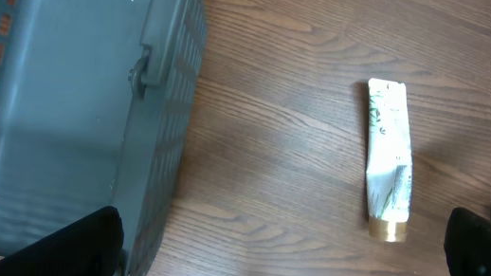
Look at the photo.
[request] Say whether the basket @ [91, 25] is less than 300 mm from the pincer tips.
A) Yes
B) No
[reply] B
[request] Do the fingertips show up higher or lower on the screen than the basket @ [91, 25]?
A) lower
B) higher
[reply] A
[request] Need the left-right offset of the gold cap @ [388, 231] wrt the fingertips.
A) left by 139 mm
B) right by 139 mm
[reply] B
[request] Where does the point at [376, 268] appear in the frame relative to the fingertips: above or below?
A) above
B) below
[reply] B
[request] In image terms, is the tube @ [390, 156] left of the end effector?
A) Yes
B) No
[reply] B
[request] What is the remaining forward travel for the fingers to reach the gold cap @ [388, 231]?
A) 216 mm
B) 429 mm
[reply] A
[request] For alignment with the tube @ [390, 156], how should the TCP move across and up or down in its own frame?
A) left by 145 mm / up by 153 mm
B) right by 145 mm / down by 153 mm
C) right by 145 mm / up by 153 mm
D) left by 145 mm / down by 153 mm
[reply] B
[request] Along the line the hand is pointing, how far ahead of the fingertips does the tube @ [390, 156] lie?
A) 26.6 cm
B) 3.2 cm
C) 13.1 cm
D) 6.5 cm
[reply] A
